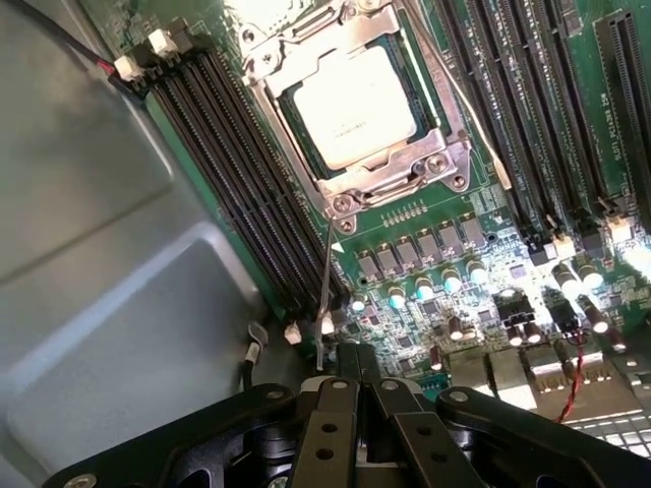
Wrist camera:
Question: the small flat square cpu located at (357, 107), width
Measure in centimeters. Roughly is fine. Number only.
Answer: 4

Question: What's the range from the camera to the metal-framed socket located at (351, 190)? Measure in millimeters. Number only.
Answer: 186

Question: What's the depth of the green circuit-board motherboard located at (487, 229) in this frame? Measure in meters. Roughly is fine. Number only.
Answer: 0.19

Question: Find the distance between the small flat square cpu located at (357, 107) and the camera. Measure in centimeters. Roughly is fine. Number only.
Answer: 17

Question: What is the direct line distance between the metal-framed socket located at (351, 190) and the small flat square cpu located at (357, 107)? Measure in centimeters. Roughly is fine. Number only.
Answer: 4

